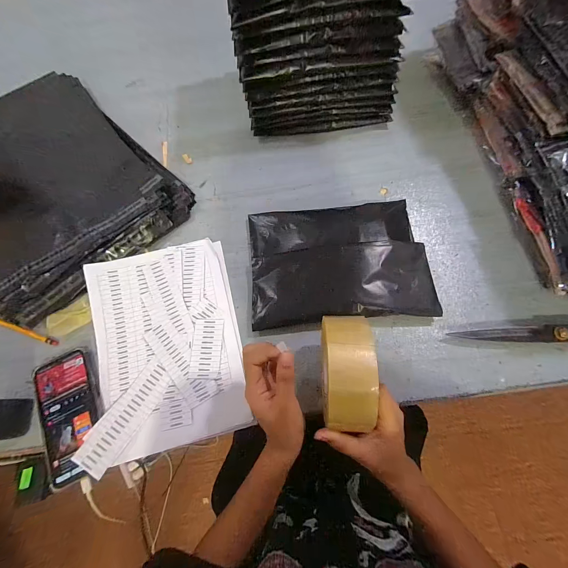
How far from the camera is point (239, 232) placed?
0.491 metres

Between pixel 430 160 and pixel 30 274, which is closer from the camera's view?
pixel 30 274

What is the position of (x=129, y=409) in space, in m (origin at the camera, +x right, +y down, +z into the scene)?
(-0.219, 0.177, 0.389)

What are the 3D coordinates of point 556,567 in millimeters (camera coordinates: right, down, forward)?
(825, 860, 834)

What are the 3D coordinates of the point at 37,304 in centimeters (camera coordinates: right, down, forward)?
(-39.6, 3.3, 44.2)

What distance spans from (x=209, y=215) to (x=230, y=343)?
0.243 metres

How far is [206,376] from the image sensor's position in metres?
0.402

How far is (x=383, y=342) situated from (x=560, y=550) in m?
1.117

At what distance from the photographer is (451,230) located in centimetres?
46.0

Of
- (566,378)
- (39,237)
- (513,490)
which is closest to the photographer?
(566,378)

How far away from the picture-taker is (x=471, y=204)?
491mm

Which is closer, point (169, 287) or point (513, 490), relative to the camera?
point (169, 287)

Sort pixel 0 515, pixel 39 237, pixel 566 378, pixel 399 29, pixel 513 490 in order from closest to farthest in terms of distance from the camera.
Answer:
pixel 566 378
pixel 399 29
pixel 39 237
pixel 0 515
pixel 513 490

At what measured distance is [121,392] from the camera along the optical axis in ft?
1.318

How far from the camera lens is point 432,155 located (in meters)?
0.531

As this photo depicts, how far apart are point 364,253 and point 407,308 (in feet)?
0.333

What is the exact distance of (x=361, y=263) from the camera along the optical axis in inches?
16.39

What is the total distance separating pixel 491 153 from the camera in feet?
1.663

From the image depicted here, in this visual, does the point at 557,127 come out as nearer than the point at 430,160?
Yes

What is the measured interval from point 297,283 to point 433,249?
0.771ft

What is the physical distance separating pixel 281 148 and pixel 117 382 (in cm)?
50.1

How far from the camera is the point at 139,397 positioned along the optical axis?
397 millimetres

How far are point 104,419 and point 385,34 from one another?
71.6 cm
